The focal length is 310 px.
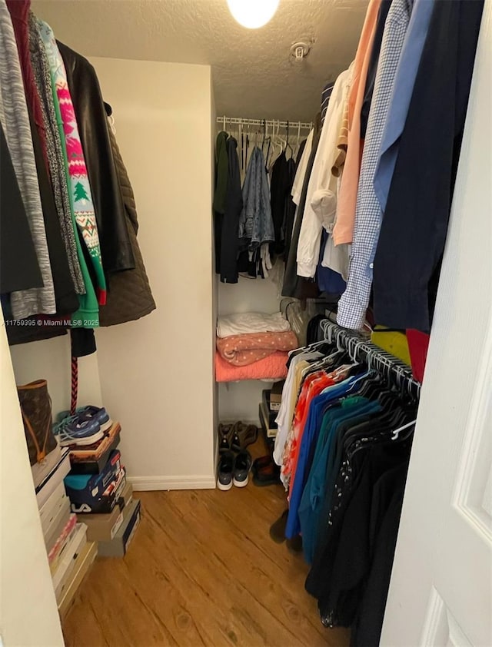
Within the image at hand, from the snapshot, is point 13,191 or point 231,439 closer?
point 13,191

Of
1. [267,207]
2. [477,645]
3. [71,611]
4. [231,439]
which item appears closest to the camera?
[477,645]

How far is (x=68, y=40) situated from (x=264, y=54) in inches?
31.1

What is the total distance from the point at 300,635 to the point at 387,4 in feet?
6.05

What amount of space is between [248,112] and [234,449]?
6.74 ft

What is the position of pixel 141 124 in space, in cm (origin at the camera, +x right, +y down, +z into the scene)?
(-47, -90, 141)

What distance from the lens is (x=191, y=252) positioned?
1551 millimetres

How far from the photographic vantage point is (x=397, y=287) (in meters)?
0.58

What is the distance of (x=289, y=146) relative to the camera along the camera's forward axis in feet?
6.27

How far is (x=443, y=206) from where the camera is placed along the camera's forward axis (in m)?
0.53

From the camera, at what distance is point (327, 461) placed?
105cm

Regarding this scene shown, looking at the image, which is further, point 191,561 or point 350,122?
point 191,561

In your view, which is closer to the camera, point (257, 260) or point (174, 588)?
point (174, 588)

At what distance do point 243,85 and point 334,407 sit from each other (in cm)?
155

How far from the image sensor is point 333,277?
3.69 ft

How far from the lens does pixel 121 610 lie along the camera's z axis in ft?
3.95

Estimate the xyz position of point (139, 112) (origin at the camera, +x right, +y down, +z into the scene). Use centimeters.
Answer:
(-48, -95, 140)

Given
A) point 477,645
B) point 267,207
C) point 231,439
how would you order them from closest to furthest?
point 477,645 < point 267,207 < point 231,439

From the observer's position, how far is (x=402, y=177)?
541 mm

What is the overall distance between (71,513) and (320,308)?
1645 mm

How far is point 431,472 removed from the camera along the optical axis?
575mm

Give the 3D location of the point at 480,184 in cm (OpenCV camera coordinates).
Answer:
(35, -21, 47)

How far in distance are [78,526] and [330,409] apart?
1.17m
